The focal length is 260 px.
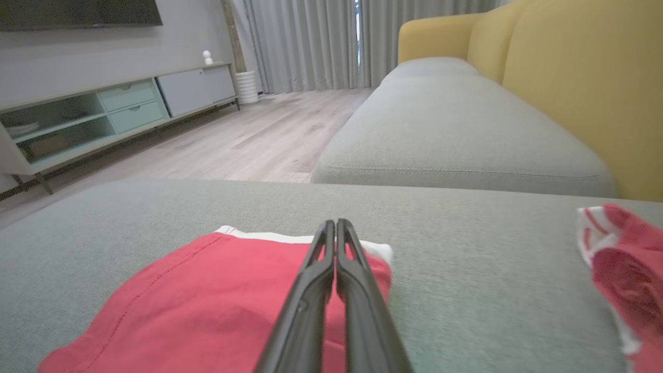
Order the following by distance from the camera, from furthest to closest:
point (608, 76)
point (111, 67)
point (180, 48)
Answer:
point (180, 48), point (111, 67), point (608, 76)

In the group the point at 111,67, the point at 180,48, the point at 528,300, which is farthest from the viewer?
the point at 180,48

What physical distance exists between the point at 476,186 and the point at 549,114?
51.3 cm

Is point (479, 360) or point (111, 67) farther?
point (111, 67)

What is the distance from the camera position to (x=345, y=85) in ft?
11.132

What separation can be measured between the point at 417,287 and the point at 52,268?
0.360 meters

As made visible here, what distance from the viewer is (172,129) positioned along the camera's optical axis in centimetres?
244.0

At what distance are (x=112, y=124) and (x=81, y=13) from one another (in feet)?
2.534

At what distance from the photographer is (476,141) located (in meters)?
0.479

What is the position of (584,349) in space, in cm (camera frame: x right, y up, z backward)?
(14.5, -8.2, -13.8)

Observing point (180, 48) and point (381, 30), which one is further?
point (381, 30)

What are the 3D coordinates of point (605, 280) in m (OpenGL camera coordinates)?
(0.171, -0.046, -0.151)

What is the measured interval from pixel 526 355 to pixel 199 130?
2643mm

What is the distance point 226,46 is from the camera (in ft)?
9.733

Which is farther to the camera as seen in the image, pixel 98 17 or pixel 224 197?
pixel 98 17

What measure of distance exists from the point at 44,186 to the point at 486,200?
84.67 inches

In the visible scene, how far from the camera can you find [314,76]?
3.438m

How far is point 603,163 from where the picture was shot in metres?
0.420

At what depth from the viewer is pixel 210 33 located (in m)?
2.738

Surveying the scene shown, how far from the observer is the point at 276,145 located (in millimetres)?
1711

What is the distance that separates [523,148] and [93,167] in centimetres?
241.4

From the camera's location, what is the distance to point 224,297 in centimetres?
14.2

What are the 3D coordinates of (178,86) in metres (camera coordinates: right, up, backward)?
(-1.281, 1.006, -2.096)
